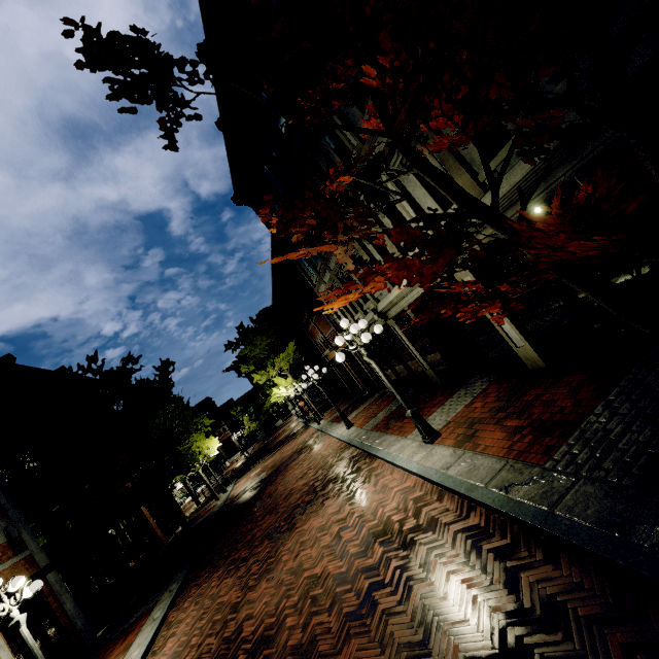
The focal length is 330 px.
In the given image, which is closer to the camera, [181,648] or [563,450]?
[563,450]

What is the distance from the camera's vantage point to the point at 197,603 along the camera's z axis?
30.5 feet

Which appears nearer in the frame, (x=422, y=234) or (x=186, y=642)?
(x=422, y=234)

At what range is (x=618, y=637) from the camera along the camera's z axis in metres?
2.60

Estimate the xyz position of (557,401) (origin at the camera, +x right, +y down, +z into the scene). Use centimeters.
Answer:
(412, 129, 595)

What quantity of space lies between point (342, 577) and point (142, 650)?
22.7 feet

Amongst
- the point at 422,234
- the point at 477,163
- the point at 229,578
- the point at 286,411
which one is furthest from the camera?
the point at 286,411

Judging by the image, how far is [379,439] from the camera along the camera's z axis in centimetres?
1108

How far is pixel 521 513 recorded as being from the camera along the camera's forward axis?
4152 mm

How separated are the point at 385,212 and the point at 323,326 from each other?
636 inches

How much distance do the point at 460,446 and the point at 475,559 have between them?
9.35 feet

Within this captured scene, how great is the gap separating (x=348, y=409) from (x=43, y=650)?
1613 cm

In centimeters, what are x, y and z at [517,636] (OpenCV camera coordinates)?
(177, 289, 310)

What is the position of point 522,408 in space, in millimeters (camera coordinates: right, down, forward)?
(3845, 1569, 6562)

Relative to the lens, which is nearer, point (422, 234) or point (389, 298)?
point (422, 234)

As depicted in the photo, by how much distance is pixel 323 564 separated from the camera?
658cm

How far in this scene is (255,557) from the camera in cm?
944

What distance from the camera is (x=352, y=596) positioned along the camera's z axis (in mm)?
5152

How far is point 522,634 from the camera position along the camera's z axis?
3080 mm

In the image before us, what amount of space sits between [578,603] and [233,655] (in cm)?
595

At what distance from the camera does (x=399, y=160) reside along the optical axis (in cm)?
756

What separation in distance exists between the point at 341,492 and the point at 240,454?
50.4 metres

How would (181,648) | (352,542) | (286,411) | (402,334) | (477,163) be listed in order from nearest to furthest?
(477,163)
(352,542)
(181,648)
(402,334)
(286,411)
